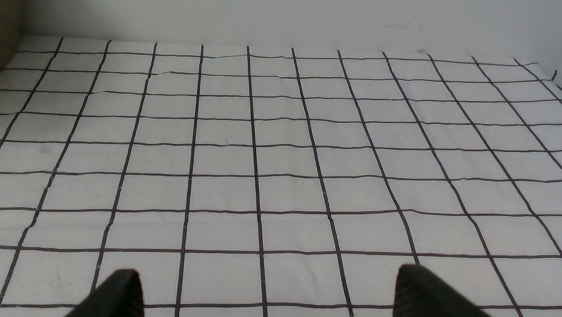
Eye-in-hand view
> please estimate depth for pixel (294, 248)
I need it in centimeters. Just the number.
34
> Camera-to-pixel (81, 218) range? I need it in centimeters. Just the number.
34
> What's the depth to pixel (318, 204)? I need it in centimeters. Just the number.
37
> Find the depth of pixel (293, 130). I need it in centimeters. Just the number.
45
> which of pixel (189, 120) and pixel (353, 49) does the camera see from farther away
pixel (353, 49)
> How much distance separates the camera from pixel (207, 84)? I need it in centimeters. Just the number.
50
